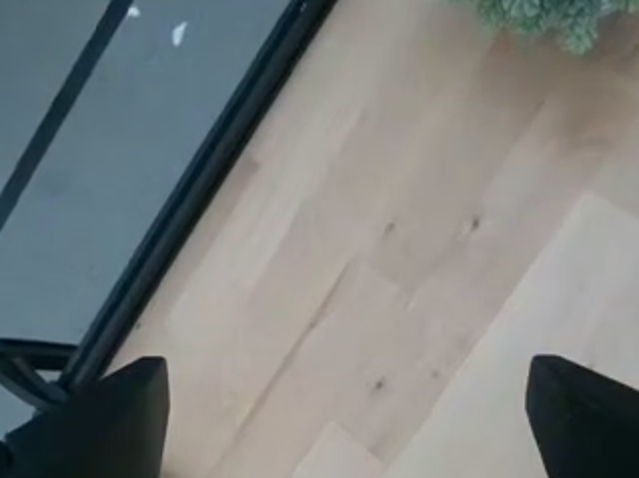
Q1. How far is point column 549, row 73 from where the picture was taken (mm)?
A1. Roughly 391 millimeters.

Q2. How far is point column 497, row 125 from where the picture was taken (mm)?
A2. Roughly 396 millimeters.

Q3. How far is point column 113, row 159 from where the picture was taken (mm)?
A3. Roughly 1643 millimeters.

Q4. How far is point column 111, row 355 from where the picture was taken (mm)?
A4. Roughly 467 millimeters.

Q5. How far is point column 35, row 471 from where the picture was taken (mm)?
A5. Roughly 65 millimeters.

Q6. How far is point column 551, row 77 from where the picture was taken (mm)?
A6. Roughly 390 millimeters.

